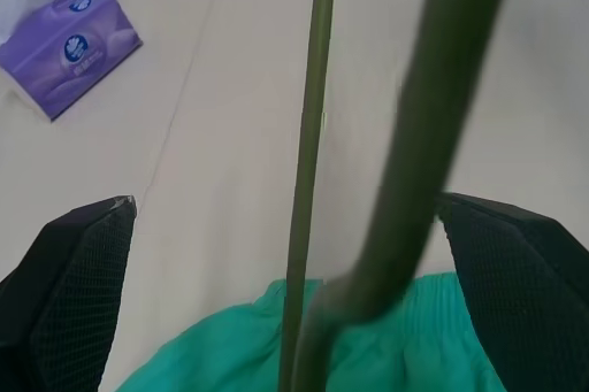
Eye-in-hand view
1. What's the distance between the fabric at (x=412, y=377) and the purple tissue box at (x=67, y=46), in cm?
36.3 centimetres.
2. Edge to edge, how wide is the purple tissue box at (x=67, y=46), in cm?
7.9 centimetres.
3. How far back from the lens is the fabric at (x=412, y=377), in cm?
16.7 centimetres.
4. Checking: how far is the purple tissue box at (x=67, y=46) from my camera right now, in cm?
39.0 centimetres.
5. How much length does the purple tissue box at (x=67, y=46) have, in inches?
4.5 inches.
